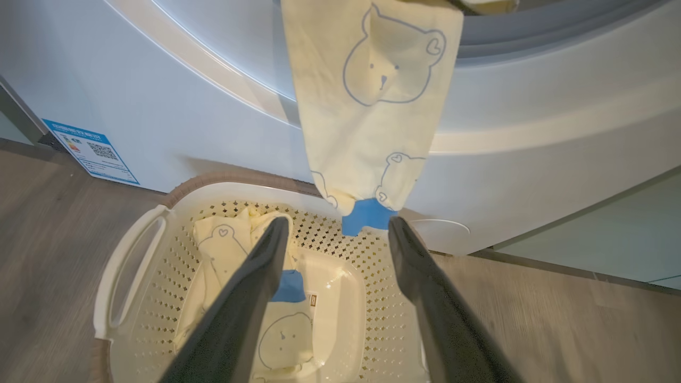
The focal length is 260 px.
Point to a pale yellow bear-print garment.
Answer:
(287,335)

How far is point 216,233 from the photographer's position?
11.53 inches

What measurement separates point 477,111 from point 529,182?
0.105m

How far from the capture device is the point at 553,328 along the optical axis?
481 millimetres

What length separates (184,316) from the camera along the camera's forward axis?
0.313m

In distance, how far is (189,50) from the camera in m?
0.182

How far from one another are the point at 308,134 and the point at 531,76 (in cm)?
16.5

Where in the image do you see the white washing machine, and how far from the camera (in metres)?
(532,138), 0.211 metres

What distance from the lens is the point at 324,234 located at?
367mm

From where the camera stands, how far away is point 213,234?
29.2 cm

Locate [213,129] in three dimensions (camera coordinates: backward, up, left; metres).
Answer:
(-0.239, 0.051, 0.117)

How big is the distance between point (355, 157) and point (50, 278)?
0.404 m

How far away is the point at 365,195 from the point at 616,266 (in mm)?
507

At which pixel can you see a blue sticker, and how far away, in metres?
[90,151], 0.293 metres

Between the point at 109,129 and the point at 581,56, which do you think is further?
the point at 109,129

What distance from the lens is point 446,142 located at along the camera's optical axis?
0.758 ft

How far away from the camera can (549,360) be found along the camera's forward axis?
446 millimetres

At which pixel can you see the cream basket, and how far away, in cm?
(340,324), 37.3 cm

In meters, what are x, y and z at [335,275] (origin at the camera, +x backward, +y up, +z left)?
(-0.407, -0.143, 0.007)

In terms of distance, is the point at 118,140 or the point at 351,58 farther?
the point at 118,140

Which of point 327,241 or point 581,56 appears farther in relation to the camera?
point 327,241
